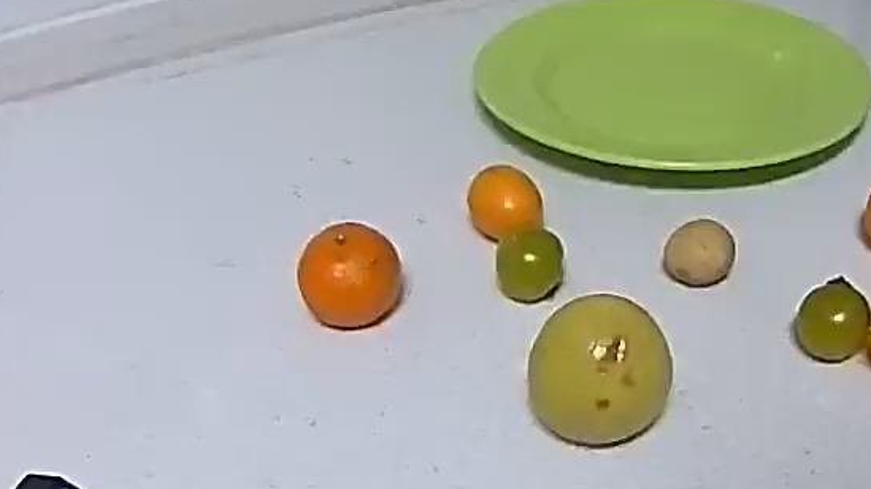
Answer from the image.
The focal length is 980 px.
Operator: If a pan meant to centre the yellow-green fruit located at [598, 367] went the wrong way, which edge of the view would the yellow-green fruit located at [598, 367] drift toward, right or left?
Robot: right
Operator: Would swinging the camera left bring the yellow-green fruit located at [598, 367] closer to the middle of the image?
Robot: no
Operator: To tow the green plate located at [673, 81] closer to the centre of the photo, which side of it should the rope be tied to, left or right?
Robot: left
